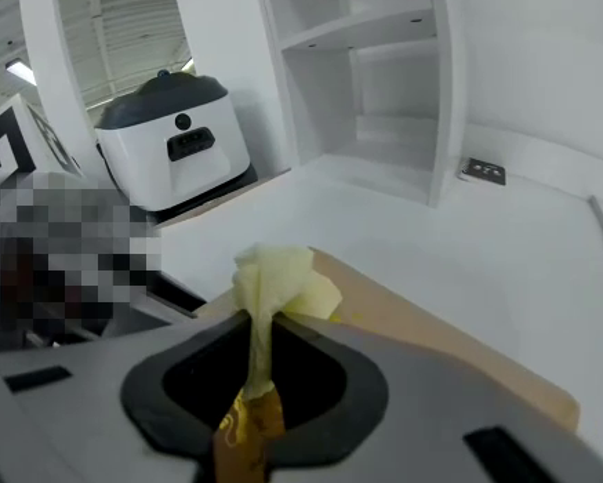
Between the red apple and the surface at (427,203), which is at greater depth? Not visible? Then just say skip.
skip
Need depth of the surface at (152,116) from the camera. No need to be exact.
Roughly 45 cm.
